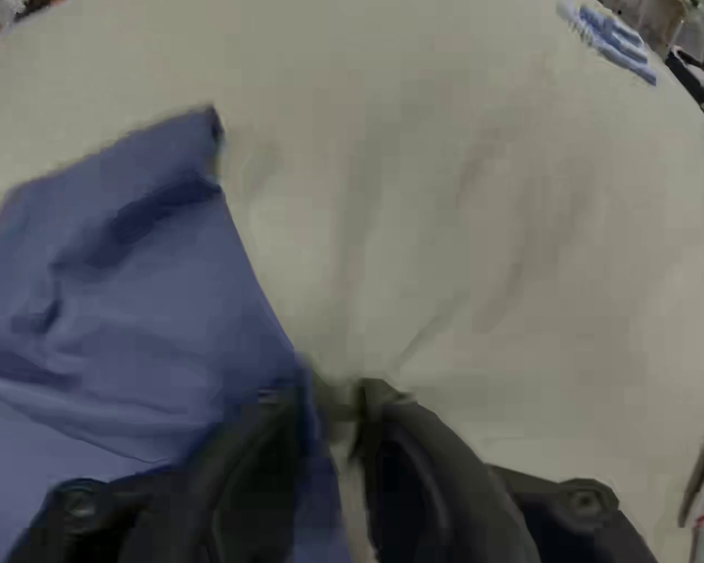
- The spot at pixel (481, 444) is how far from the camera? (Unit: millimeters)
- 104 millimetres
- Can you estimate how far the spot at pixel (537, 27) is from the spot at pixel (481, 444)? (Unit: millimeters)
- 371 millimetres
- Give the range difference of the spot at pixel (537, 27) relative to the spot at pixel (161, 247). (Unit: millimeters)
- 49 millimetres
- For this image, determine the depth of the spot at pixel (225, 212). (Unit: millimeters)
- 151 millimetres
